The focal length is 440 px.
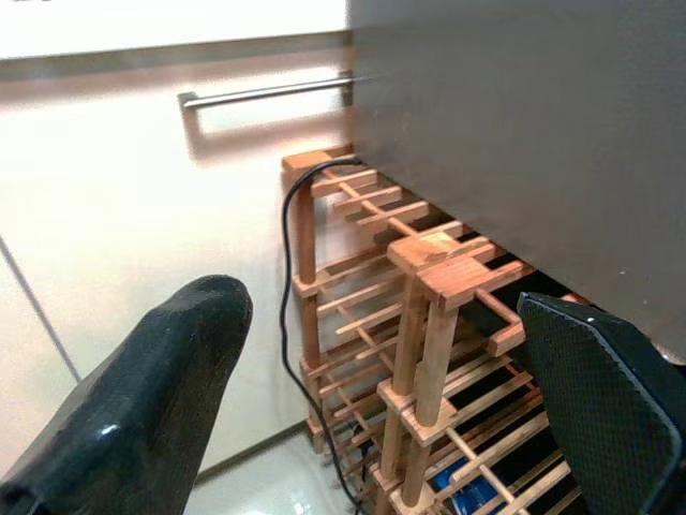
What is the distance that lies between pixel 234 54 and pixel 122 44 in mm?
93

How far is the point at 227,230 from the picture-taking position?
49.6 centimetres

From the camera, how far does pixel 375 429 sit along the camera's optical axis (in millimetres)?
608

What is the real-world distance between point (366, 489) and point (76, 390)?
2.496 feet

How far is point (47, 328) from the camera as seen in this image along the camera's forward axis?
448mm

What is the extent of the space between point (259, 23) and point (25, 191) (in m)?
0.255

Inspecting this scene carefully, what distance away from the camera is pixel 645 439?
0.062 m

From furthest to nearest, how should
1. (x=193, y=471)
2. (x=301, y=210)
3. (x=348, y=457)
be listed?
(x=348, y=457)
(x=301, y=210)
(x=193, y=471)

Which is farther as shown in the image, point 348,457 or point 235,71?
point 348,457

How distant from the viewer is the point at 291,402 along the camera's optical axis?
0.760 metres

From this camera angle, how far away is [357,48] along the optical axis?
425 mm

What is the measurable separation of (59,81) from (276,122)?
19.2cm

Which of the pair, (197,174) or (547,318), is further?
(197,174)

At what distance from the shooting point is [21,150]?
355 millimetres

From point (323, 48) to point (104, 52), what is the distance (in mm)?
200

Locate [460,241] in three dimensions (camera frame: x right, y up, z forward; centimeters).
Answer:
(10.3, 1.5, 40.4)

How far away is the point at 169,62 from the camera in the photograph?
374mm

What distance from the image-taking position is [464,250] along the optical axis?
14.56 inches

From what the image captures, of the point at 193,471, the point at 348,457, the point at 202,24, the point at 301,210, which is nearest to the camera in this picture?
the point at 193,471

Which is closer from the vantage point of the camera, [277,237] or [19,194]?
[19,194]

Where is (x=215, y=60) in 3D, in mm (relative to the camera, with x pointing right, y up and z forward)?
(-122, 180, 391)

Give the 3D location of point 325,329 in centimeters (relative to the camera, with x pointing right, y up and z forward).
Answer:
(-3.8, -11.3, 68.2)

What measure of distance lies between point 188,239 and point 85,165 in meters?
0.126
